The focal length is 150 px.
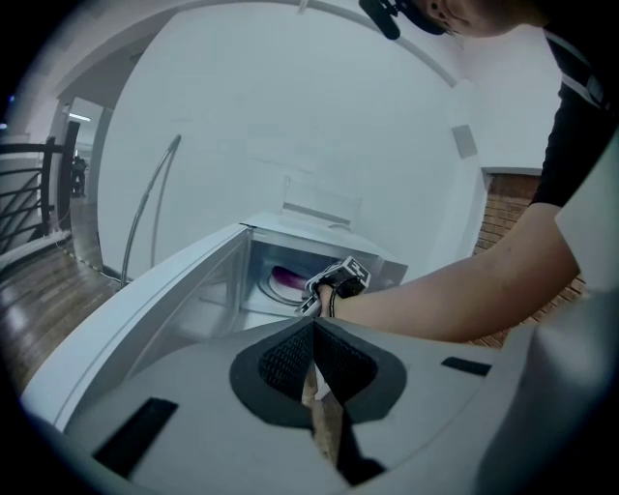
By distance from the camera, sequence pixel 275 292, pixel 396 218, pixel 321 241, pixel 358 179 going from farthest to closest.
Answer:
pixel 396 218 → pixel 358 179 → pixel 275 292 → pixel 321 241

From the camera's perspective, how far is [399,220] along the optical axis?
2.342 feet

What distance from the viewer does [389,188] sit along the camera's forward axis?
651 mm

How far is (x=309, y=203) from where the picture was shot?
23.44 inches

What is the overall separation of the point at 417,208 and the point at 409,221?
0.095 metres

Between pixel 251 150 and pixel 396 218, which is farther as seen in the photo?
pixel 396 218

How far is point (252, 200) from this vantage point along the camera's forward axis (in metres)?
0.574

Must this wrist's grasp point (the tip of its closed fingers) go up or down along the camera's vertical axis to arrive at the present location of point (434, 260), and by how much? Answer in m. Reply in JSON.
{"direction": "down", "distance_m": 0.048}

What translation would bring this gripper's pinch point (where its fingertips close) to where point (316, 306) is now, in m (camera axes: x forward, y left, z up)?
(0.164, -0.003, -0.066)

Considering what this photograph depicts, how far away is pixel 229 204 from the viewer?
0.562 metres

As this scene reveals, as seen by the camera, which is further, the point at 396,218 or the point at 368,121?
the point at 396,218

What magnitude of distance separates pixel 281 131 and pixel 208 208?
45.5 cm

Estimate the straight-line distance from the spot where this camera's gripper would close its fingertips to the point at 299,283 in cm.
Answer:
37.2

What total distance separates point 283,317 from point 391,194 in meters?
0.724

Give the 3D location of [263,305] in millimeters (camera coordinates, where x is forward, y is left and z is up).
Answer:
(387, 136, -168)

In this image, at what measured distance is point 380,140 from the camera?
1.888 ft

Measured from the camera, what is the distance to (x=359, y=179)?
0.617 metres

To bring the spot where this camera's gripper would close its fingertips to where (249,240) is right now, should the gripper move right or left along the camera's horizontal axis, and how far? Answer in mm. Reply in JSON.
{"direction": "left", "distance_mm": 139}

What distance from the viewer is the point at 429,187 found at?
0.689 m

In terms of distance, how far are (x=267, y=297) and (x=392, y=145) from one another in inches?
34.10

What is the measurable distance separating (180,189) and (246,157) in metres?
0.338

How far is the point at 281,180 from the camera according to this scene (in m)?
0.567

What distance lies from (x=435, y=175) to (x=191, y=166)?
1.296 meters

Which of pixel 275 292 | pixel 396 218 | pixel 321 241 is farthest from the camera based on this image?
pixel 396 218

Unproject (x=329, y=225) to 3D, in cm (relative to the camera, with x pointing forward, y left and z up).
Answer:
(62.9, -7.9, 8.9)

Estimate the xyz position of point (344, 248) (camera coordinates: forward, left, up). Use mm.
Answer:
(345, -80, -7)
